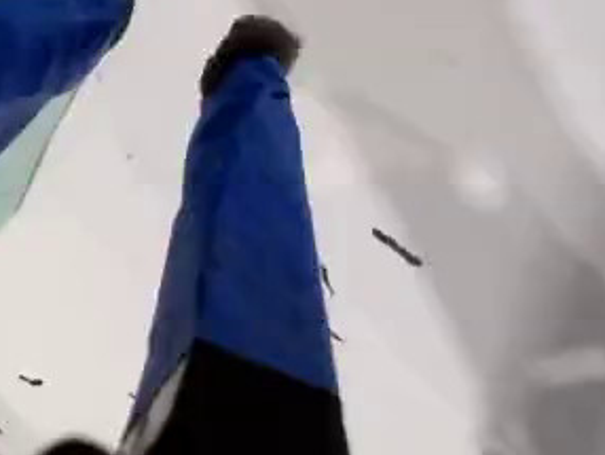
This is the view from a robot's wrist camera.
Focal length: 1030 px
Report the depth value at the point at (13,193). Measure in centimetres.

About 34.5 cm.

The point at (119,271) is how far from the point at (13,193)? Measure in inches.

Somewhere around 1.9 in.

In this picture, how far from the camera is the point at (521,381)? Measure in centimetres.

Depth: 28.8 cm.

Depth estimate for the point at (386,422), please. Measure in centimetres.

I'd say 30.9 cm.

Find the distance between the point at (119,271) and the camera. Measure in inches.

The point at (119,271) sits about 13.2 in away.

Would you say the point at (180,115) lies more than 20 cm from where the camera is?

yes

